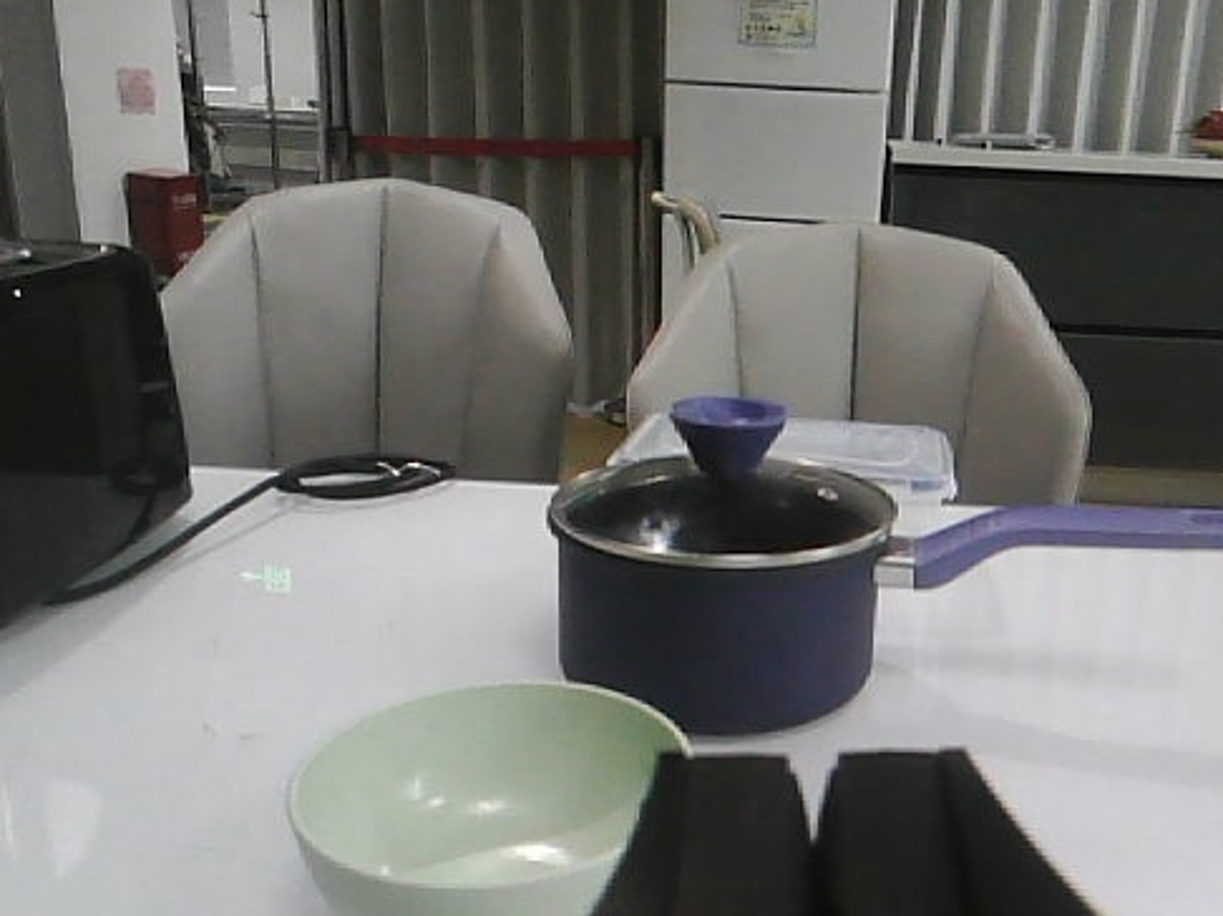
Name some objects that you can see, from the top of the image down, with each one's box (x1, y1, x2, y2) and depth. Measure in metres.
1. beige chair: [161, 179, 571, 481]; 1.558 m
2. beige chair: [627, 224, 1090, 503]; 1.386 m
3. small blue bowl: [669, 395, 788, 481]; 0.600 m
4. black cable: [45, 453, 455, 606]; 0.915 m

